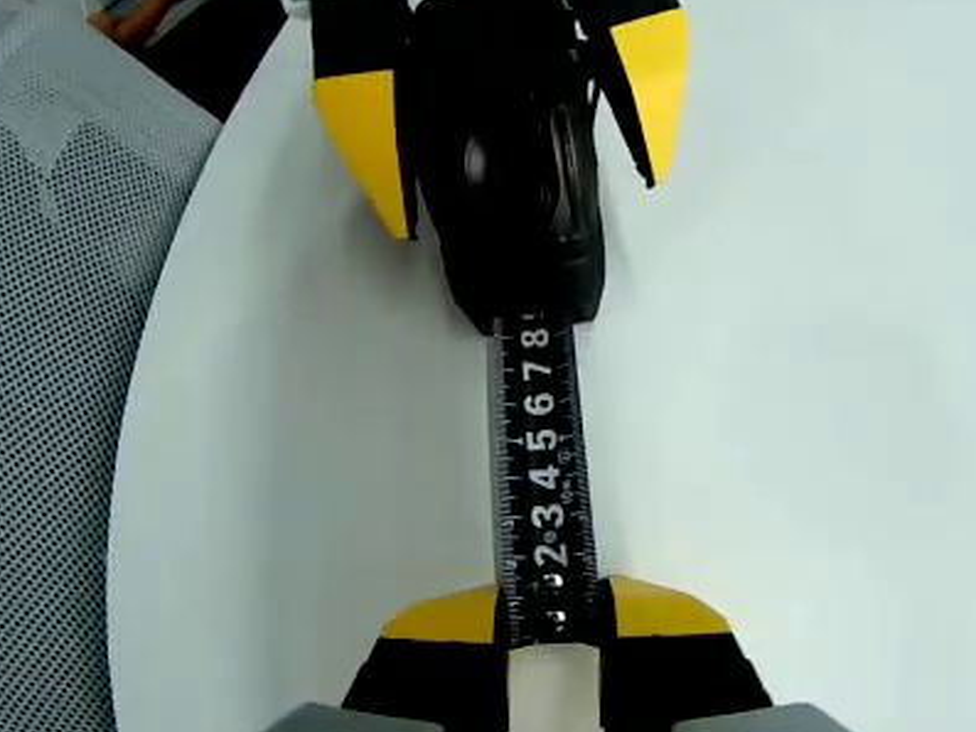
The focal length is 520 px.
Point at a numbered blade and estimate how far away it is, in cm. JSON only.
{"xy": [534, 386], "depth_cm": 13.7}
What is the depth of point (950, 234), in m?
0.16
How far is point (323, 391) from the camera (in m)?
0.16
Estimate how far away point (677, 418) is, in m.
0.14
